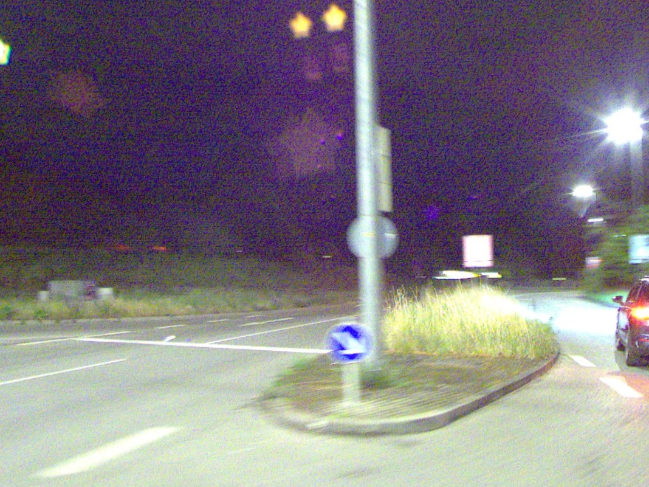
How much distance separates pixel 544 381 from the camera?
848 centimetres

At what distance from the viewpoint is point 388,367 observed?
789 cm

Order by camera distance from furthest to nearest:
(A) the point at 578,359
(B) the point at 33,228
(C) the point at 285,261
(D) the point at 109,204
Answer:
1. (C) the point at 285,261
2. (D) the point at 109,204
3. (B) the point at 33,228
4. (A) the point at 578,359

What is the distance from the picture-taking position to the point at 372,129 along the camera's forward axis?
6912 millimetres

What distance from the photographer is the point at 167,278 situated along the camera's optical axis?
31119mm

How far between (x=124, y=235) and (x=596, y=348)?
2709 cm

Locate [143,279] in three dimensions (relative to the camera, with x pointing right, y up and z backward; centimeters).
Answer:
(-918, -178, -3020)

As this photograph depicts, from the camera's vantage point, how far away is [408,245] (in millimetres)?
69936

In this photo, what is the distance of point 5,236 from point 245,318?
19.3 meters

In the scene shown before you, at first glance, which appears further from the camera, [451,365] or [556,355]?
[556,355]

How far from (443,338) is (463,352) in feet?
3.41

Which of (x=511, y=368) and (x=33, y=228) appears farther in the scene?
(x=33, y=228)

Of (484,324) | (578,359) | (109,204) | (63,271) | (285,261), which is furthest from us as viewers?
(285,261)

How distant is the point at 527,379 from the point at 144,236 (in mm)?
29020

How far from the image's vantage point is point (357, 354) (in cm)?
646

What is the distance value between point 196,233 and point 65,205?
10445mm

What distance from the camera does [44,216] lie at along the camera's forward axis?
3194 cm

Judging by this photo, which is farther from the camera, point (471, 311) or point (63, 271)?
point (63, 271)

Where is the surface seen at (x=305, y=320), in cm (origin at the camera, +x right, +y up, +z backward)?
(-63, -238, -1926)

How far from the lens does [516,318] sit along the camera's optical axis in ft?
39.1

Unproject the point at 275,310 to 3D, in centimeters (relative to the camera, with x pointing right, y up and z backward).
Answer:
(-196, -261, -2390)

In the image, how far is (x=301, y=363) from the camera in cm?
897

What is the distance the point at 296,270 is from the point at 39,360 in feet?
113
